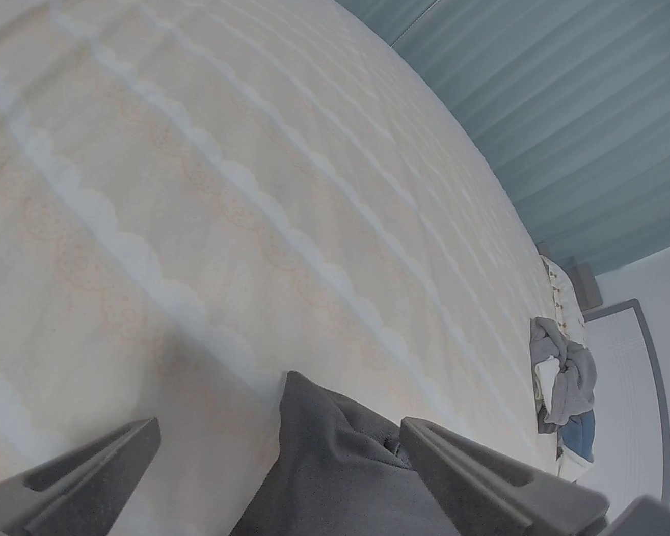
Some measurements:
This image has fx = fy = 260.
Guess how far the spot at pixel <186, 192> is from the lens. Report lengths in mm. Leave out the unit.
117
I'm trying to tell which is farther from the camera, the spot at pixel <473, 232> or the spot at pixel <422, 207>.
spot at pixel <473, 232>
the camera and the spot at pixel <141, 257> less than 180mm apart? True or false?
true
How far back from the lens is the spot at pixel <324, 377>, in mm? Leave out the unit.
130
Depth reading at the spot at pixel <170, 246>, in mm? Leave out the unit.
102
